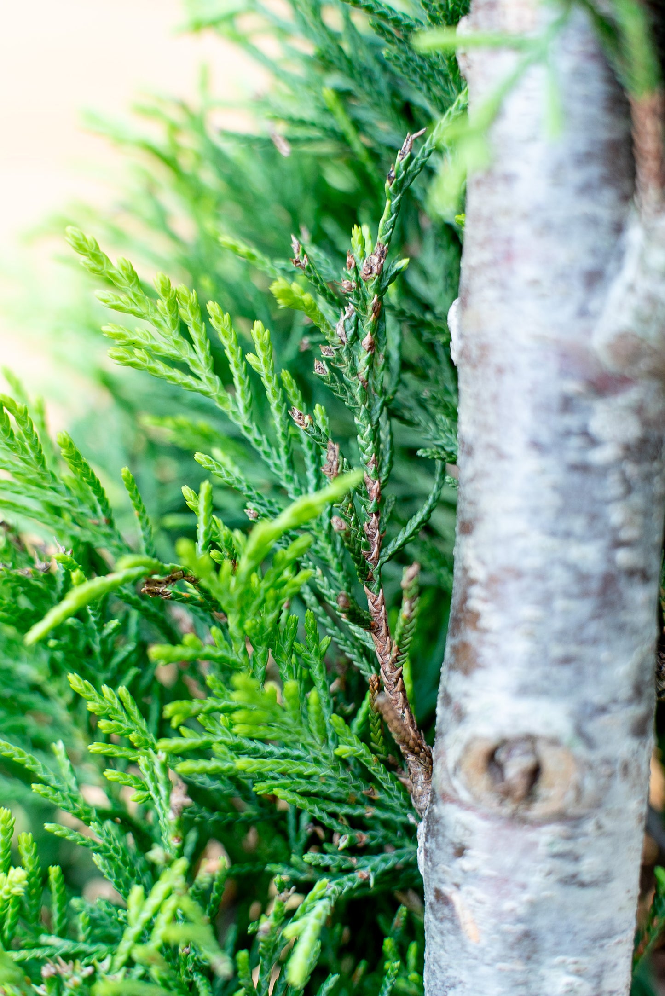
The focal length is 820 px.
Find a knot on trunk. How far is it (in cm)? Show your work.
Location: (519, 777)
Endpoints: (452, 767), (582, 787)
Span in pixels = √((582 − 452)² + (787 − 767)²) = 132 px
Actual span ≈ 1.7 cm
Distance = focal length × actual span / span in pixels = 820 × 1.7 / 132 = 10.6 cm
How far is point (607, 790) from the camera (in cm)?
10.6
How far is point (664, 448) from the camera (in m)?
0.104
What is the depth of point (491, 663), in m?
0.107
